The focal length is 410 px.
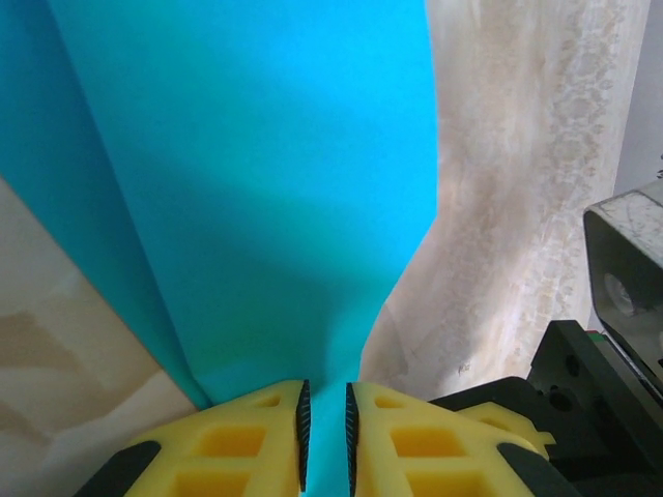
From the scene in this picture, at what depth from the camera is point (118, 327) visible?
6.4 centimetres

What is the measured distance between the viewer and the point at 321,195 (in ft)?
0.276

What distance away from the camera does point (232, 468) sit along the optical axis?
0.059 m

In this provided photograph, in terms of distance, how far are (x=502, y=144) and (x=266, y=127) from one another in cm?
14.1

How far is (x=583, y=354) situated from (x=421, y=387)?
2.26 inches

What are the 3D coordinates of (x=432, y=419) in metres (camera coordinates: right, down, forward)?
(0.019, 0.030, 0.072)

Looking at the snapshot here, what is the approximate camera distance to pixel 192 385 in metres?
0.076

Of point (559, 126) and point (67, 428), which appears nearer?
point (67, 428)

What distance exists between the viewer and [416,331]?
146mm

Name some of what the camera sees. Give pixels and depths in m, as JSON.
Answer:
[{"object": "paper", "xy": [258, 187], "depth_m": 0.073}]

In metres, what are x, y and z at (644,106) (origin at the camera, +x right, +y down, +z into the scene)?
(0.428, -0.195, 0.538)

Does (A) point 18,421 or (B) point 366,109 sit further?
(B) point 366,109

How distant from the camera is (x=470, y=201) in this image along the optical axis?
0.531 feet

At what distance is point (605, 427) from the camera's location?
4.45 inches

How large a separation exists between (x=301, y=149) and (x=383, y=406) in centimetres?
5.3

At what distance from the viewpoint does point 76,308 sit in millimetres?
59

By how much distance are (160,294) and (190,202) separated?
16mm

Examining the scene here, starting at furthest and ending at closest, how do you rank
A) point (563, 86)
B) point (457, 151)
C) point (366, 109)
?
1. point (563, 86)
2. point (457, 151)
3. point (366, 109)
